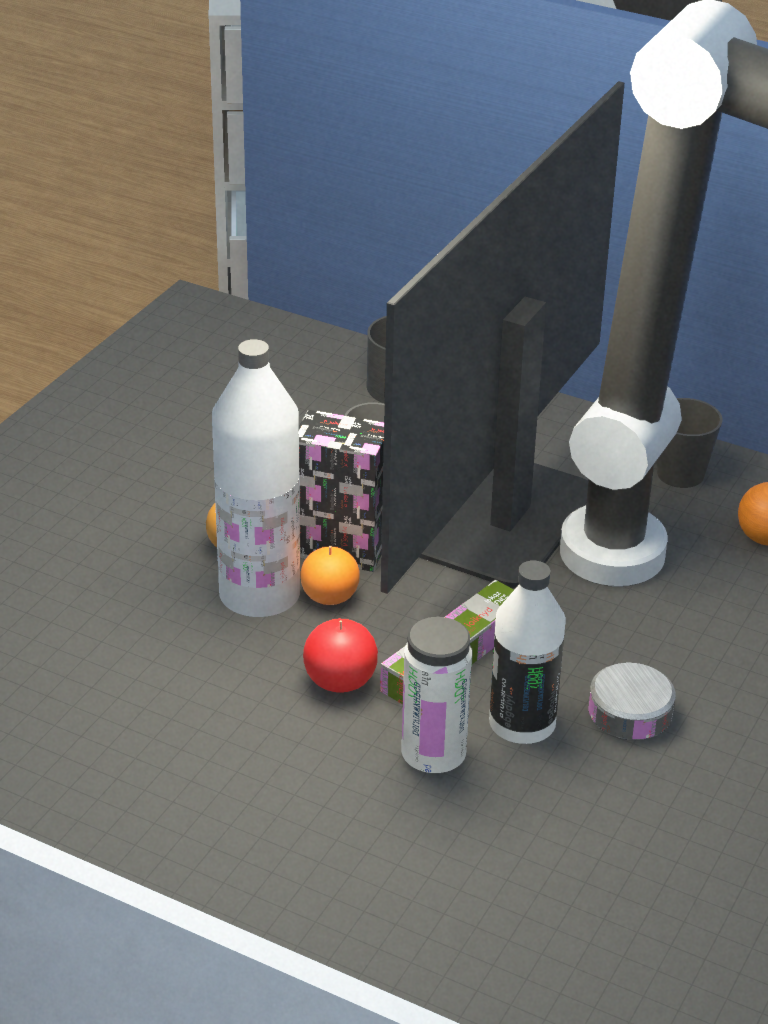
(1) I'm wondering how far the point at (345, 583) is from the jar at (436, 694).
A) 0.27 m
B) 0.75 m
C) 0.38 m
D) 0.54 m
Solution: A)
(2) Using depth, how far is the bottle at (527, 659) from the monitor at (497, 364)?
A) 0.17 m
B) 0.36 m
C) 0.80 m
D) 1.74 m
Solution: B)
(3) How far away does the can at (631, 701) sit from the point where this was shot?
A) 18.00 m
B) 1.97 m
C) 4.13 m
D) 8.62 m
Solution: B)
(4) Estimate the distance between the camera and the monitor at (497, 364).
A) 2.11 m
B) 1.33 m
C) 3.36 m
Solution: A)
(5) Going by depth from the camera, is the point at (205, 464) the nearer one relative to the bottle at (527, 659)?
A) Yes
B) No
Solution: B)
